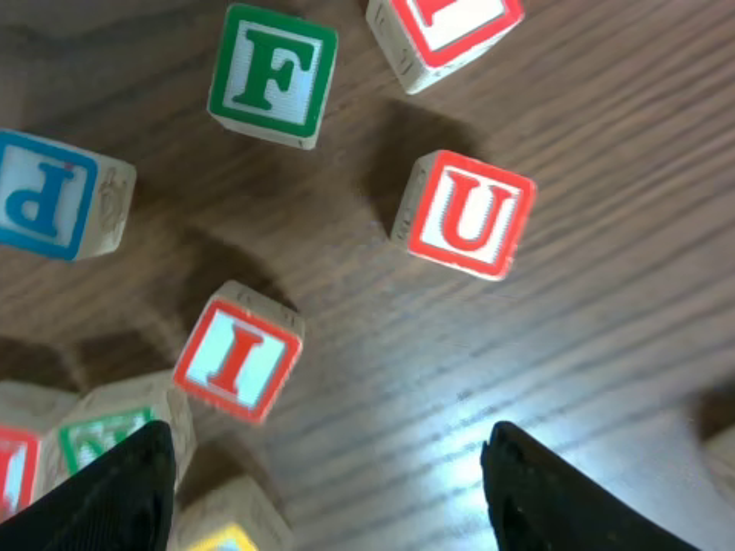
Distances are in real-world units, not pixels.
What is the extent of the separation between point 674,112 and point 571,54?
0.041 metres

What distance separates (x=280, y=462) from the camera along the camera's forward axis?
0.178 metres

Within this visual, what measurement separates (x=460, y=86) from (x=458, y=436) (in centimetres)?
12.2

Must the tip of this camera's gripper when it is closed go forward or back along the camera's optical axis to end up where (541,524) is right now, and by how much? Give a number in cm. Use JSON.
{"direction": "back", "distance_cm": 2.5}

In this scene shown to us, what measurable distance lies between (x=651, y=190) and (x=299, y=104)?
0.126 meters

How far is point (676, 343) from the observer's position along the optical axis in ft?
0.616

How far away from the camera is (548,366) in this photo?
0.184m

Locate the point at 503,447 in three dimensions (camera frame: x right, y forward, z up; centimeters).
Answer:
(2.3, 8.7, -2.9)

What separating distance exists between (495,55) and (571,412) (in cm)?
12.8

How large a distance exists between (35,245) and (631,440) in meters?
0.210

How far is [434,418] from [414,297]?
45 millimetres

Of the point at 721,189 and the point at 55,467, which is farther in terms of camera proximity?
the point at 721,189

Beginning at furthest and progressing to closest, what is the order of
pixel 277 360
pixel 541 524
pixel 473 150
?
pixel 473 150
pixel 277 360
pixel 541 524

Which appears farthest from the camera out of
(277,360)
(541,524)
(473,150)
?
(473,150)

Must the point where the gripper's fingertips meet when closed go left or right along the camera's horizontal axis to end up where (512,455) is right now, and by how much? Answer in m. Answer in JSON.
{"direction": "right", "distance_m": 0.033}

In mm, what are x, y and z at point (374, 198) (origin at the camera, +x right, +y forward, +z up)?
(2, 169, 26)

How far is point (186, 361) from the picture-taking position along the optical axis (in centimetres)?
13.9

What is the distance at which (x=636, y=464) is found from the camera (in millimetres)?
193

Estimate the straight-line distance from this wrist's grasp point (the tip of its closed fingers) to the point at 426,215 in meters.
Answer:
0.073

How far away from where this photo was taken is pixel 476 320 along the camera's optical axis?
17.8 cm

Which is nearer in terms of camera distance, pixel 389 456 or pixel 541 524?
pixel 541 524

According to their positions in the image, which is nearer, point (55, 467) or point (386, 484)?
point (55, 467)

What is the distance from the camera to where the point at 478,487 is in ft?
0.614

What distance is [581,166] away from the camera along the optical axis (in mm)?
175

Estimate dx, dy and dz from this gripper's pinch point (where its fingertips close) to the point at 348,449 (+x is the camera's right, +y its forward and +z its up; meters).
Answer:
(0.002, 0.085, -0.029)

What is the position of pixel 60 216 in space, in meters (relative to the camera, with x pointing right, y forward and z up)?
(-0.084, 0.129, 0.016)

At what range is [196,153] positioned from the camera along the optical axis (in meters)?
0.160
